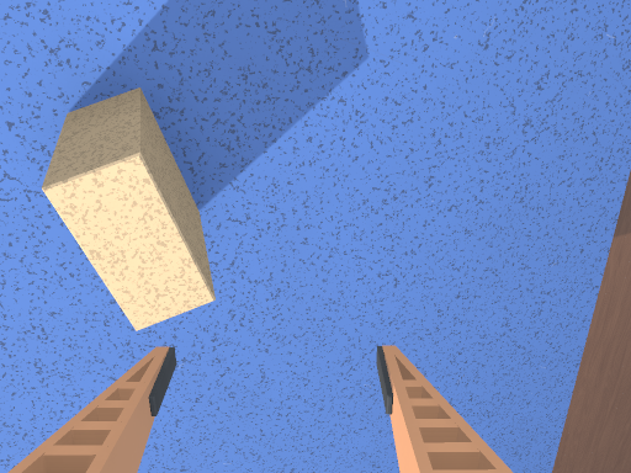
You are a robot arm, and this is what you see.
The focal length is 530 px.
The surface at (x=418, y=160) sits thirty-one centimetres from the camera.
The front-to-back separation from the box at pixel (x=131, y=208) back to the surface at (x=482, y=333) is twenty-two centimetres.
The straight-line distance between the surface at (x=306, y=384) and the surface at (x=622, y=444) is two hundred forty centimetres.
